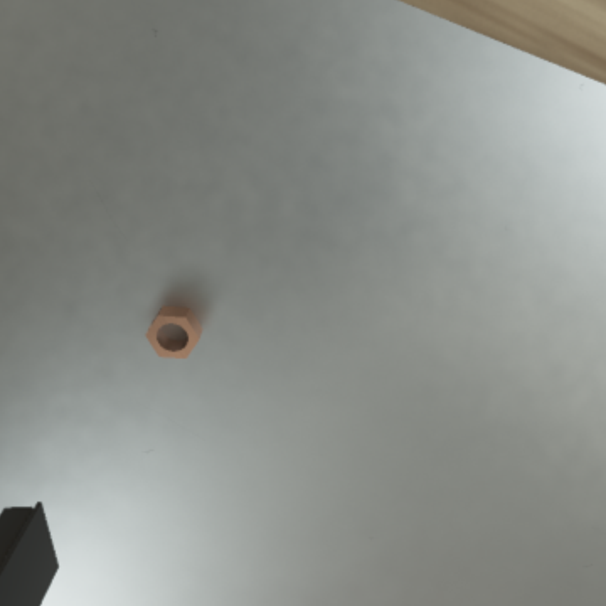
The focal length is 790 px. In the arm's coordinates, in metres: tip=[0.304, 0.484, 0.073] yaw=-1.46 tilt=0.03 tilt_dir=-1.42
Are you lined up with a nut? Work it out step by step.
Nut: at (169, 344)
Going straight down, the gripper lands at: (357, 284)
Error right in the picture: about -0.053 m
Error up in the picture: about -0.014 m
Picture right, in the arm's axes = (cos(yaw), sin(yaw)) = (cos(-1.46), sin(-1.46)) = (0.111, -0.994)
Picture up, in the arm's axes = (-sin(yaw), cos(yaw)) = (0.994, 0.111)
Move = error right * picture right + error up * picture up = -0.053 * (0.111, -0.994) + (-0.014) * (0.994, 0.111) = (-0.020, 0.051) m
Goal = tip + move = (0.304, 0.484) + (-0.020, 0.051) = (0.284, 0.535) m
Distance to move = sqrt((-0.020)^2 + 0.051^2) = 0.055 m
Lined up (within 0.02 m)? 0.055 >= 0.02, so no
